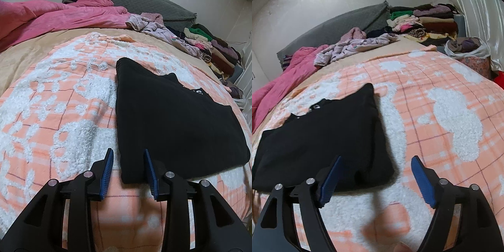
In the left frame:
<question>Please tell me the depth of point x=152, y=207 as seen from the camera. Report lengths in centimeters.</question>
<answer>~11.9 centimetres</answer>
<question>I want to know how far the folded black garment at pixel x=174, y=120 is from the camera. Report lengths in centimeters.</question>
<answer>~16.8 centimetres</answer>
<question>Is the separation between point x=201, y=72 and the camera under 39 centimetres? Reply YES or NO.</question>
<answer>NO</answer>
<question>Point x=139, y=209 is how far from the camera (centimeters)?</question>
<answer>~11.6 centimetres</answer>
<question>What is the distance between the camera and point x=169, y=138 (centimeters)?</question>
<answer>~15.1 centimetres</answer>
